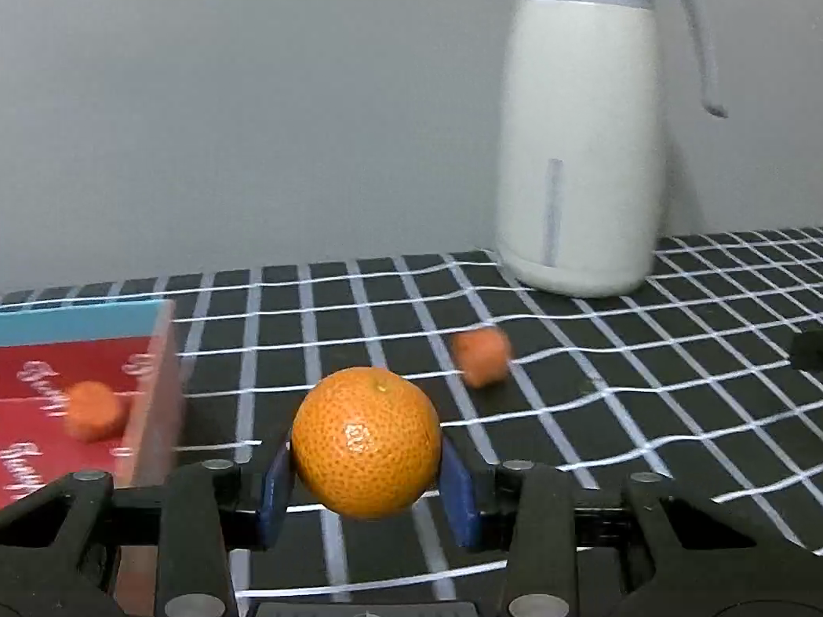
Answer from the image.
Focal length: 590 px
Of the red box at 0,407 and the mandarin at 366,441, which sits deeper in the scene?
The red box, by depth.
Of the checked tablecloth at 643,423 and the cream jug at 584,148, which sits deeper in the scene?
The cream jug, by depth.
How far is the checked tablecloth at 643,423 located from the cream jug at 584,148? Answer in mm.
Around 182 mm.
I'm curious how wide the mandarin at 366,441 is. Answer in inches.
I'd say 1.3 in.
